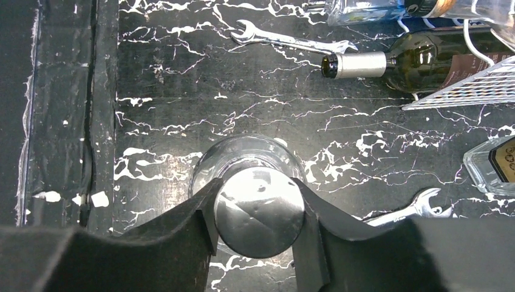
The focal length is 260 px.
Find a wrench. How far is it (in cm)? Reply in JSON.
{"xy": [252, 36], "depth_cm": 35.0}
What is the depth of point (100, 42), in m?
0.340
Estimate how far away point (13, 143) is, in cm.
31.3
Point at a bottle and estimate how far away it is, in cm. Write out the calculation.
Location: (489, 160)
Edge pixels: (489, 140), (489, 193)
Span in pixels = 193 − 140 = 53 px
Actual span ≈ 6.7 cm
Distance = focal length × actual span ÷ span in pixels = 260 × 6.7 ÷ 53 = 32.9 cm
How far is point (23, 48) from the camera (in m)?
0.326
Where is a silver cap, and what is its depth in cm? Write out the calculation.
Location: (260, 202)
Edge pixels: (259, 166), (259, 258)
Span in pixels = 258 − 166 = 92 px
Actual span ≈ 3.2 cm
Distance = focal length × actual span ÷ span in pixels = 260 × 3.2 ÷ 92 = 9.0 cm
